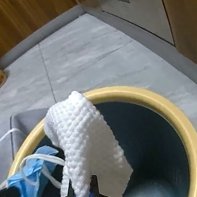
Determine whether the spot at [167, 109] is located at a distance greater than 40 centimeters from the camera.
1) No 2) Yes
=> 1
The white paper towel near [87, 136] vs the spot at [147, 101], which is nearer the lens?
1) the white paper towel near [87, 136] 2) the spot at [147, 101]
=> 1
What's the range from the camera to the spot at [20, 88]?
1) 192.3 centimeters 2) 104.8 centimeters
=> 2
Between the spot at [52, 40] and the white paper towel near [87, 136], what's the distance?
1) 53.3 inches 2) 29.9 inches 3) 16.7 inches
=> 1
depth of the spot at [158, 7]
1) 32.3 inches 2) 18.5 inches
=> 2
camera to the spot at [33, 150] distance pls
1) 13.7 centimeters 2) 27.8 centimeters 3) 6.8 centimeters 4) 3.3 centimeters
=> 2
